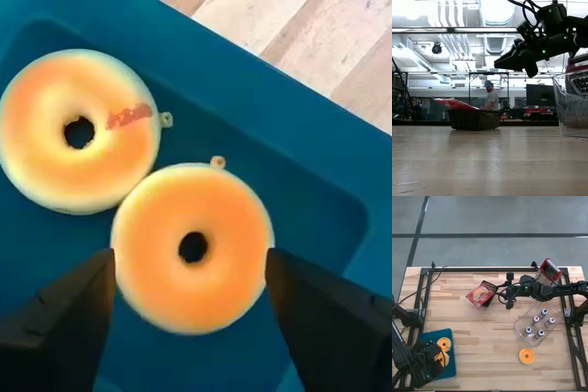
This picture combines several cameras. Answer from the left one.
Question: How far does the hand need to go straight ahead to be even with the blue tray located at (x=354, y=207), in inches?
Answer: Around 3.7 in.

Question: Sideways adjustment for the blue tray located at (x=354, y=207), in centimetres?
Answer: Right 10.2 cm.

